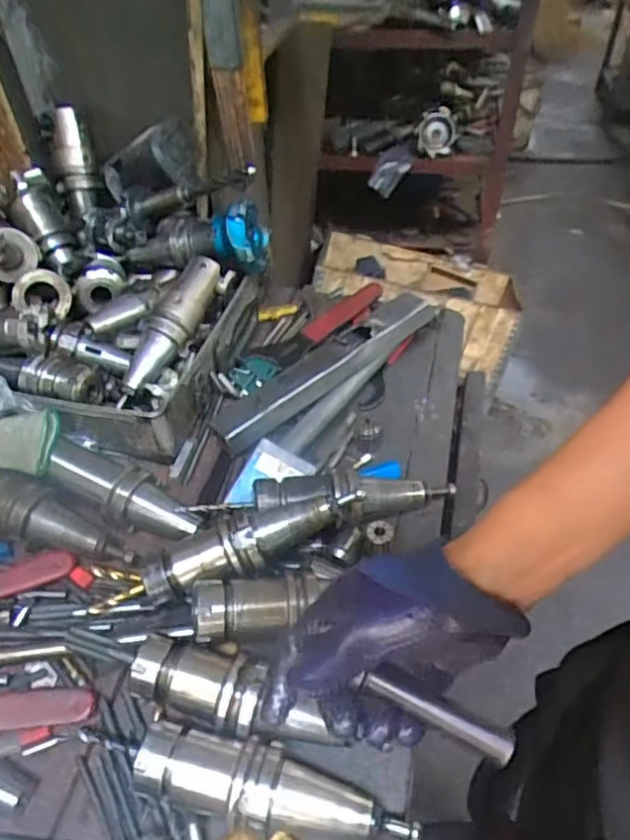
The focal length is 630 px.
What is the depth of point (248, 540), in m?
0.523
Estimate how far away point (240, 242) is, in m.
0.727
